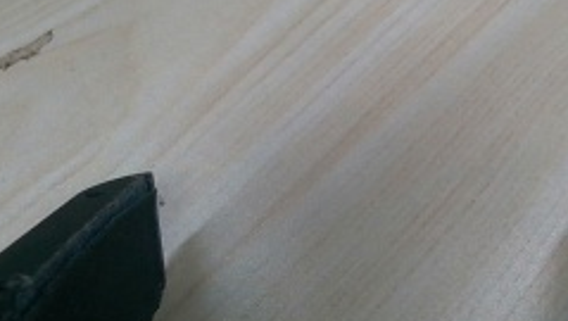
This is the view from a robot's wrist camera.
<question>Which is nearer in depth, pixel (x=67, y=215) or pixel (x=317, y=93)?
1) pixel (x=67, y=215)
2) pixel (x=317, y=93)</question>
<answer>1) pixel (x=67, y=215)</answer>
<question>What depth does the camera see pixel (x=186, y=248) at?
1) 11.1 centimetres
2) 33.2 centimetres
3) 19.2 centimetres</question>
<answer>1) 11.1 centimetres</answer>
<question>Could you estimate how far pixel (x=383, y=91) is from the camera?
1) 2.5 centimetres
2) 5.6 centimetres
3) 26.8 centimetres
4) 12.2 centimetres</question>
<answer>4) 12.2 centimetres</answer>
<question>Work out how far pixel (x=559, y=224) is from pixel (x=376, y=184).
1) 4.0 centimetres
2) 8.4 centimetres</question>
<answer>1) 4.0 centimetres</answer>
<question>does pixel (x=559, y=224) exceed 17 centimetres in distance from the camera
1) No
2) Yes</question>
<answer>1) No</answer>
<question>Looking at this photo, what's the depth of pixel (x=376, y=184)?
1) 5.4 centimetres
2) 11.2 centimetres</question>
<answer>2) 11.2 centimetres</answer>
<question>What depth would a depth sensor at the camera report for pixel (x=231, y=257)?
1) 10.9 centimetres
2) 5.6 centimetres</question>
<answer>1) 10.9 centimetres</answer>
